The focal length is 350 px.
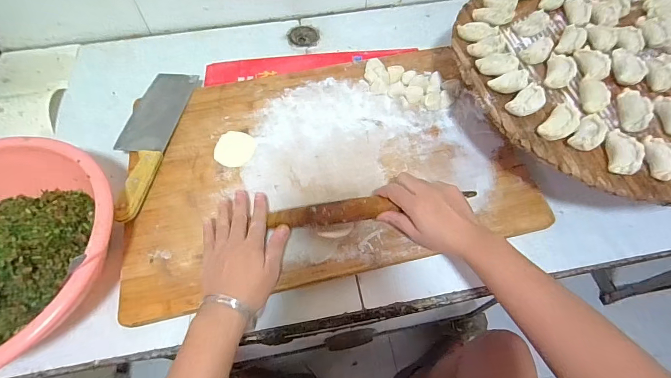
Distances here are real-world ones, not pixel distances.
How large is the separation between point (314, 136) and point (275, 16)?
0.35 metres

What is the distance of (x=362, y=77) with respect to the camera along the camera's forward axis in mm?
597

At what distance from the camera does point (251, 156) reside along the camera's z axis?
1.698 feet

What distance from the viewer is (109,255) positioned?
44.4 cm

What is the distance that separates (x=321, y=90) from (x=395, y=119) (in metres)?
0.14

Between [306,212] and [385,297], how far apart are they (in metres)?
0.15

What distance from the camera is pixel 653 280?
0.96 metres

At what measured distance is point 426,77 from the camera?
0.57m

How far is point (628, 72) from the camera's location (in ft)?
1.46

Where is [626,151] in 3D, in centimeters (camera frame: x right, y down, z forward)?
(31.2, -4.0, 37.3)

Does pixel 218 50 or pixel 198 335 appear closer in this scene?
pixel 198 335

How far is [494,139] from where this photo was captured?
20.86 inches

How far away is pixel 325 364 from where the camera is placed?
100.9 centimetres

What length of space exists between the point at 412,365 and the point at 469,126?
77.0 centimetres

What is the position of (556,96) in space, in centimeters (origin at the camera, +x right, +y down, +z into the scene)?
(28.3, -11.9, 44.6)

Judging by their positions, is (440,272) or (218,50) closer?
(440,272)

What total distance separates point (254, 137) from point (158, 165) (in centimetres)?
14.2

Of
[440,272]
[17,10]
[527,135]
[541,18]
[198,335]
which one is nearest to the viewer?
[198,335]

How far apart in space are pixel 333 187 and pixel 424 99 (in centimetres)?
21.6

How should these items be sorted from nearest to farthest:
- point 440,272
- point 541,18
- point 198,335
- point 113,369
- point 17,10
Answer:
1. point 198,335
2. point 440,272
3. point 541,18
4. point 17,10
5. point 113,369

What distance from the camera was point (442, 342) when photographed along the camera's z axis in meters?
1.03

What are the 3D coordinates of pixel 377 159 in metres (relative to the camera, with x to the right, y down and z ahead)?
(0.062, -0.043, 0.515)

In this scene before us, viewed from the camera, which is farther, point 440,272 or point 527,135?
point 440,272
